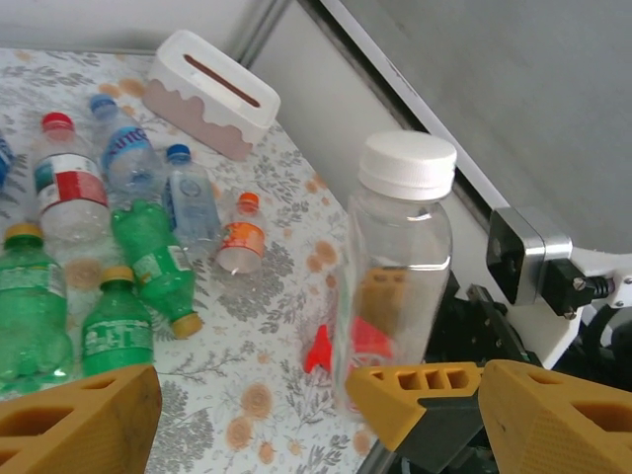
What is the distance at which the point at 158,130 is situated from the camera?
58.1cm

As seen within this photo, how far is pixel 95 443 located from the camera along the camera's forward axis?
69 millimetres

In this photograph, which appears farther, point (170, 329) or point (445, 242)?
point (170, 329)

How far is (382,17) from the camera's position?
0.71 meters

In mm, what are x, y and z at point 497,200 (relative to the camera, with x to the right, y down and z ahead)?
(333, -65, 695)

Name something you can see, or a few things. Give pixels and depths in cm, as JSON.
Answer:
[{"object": "small orange-labelled bottle", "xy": [240, 240], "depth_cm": 48.9}]

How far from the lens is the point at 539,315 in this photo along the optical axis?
0.21m

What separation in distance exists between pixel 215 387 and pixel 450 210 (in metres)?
0.55

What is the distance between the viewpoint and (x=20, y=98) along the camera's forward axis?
47.5cm

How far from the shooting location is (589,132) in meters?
0.59

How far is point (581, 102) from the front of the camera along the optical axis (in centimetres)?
58.7

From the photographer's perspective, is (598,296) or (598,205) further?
(598,205)

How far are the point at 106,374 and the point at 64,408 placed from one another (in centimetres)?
1.4

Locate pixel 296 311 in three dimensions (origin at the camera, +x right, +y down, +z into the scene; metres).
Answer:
(-0.021, 0.106, 0.557)

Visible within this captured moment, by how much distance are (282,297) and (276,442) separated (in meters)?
0.19

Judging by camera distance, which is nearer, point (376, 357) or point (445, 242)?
point (445, 242)

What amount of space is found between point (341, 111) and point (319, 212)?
265mm

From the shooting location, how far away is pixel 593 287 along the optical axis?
0.17 m
